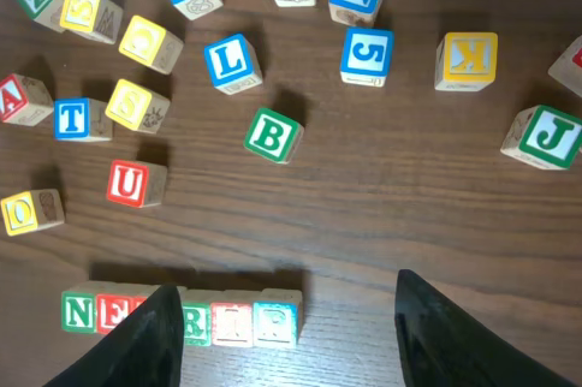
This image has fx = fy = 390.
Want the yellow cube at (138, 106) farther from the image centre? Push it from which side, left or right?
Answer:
right
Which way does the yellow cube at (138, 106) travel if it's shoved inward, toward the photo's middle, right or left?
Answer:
right
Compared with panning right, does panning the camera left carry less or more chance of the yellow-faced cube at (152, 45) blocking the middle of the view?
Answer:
more
